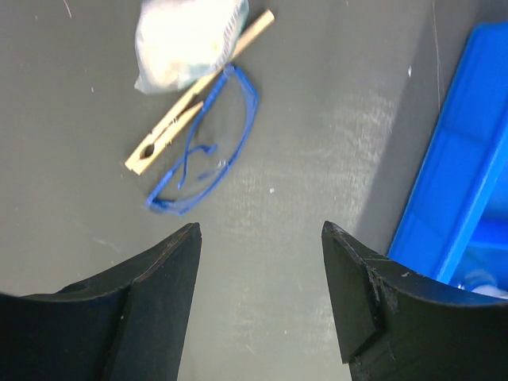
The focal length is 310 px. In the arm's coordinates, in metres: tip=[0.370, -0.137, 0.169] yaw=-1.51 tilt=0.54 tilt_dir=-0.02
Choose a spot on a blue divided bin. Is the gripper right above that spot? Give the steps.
Blue divided bin: pixel (452, 230)
Where the gripper would land: (253, 159)
Gap right in the image ≈ 0.155 m
Gap up in the image ≈ -0.043 m
Image right, in the arm's axes = (cos(yaw), sin(yaw)) = (cos(-1.51), sin(-1.51)) = (0.061, -0.998)
Image up, in the arm's axes = (-sin(yaw), cos(yaw)) = (0.998, 0.061)
Move = gap right · image right + gap up · image up = 0.155 · (0.061, -0.998) + (-0.043) · (0.998, 0.061) = (-0.033, -0.157) m
Goal = tip + move = (0.370, -0.137) + (-0.033, -0.157) = (0.337, -0.294) m
Length of the move = √((-0.033)² + (-0.157)²) = 0.160 m
Lined up (within 0.02 m)? 0.160 ≥ 0.02, so no
